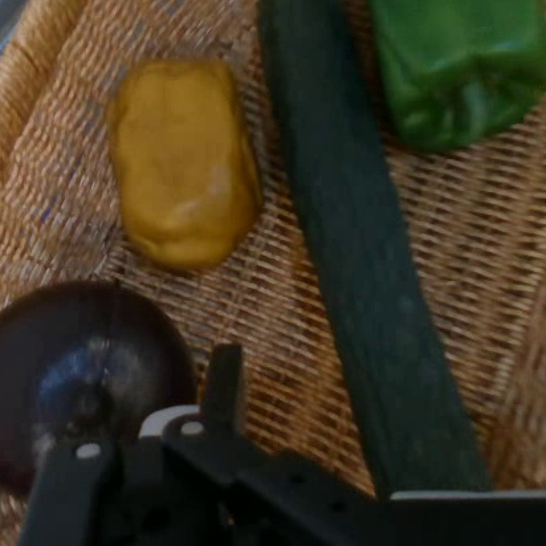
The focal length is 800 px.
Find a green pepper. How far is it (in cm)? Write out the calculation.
Position in the image: (457, 28)
Opposite edges: (376, 47), (544, 8)
Span in pixels = sqrt((544 - 376)**2 + (47 - 8)**2) = 172 px
True span ~ 6.1 cm
Depth = focal length * true span / span in pixels = 800 * 6.1 / 172 = 28.4 cm
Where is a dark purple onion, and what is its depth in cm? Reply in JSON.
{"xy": [72, 374], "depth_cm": 26.7}
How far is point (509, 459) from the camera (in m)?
0.30
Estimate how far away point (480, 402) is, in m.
0.31
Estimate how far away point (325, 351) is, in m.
0.33
